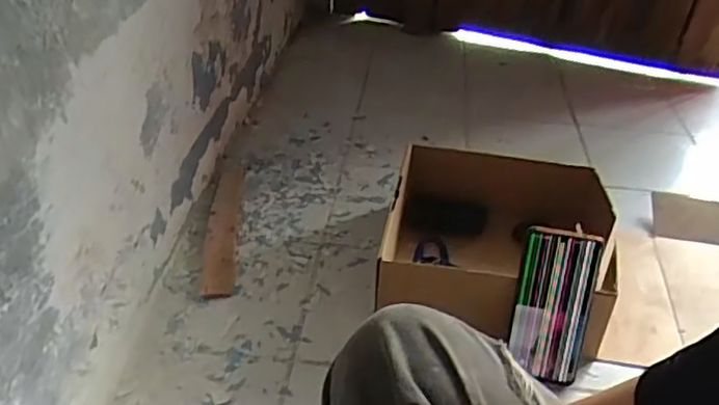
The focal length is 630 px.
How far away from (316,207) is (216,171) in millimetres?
170

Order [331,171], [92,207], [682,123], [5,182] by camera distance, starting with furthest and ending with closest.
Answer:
[682,123] > [331,171] > [92,207] > [5,182]

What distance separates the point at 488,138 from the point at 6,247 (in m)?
0.856

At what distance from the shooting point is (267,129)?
111.5cm

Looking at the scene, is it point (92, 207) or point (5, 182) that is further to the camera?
point (92, 207)

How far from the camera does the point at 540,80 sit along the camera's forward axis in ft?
4.813

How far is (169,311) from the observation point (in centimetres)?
78.0

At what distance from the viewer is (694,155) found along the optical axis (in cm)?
136.4

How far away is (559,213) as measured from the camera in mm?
890

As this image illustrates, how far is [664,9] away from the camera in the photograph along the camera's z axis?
136.1 cm

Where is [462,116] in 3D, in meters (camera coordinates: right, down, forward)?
(0.244, -0.202, 1.491)

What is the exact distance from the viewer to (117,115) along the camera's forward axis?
0.632 metres

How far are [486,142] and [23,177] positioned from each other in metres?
0.825

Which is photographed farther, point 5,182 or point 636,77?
point 636,77

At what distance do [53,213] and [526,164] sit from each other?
598 millimetres

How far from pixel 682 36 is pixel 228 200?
1054mm

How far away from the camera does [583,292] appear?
26.19 inches

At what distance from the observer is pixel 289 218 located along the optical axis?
0.916m

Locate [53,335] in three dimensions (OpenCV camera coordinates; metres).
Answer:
(-0.272, 0.119, 0.561)

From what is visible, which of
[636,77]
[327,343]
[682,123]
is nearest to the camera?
[327,343]

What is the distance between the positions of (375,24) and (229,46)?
757mm

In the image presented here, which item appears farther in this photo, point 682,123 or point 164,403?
point 682,123

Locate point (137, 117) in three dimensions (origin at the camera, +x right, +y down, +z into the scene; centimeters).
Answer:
(-24.3, -9.3, 69.4)
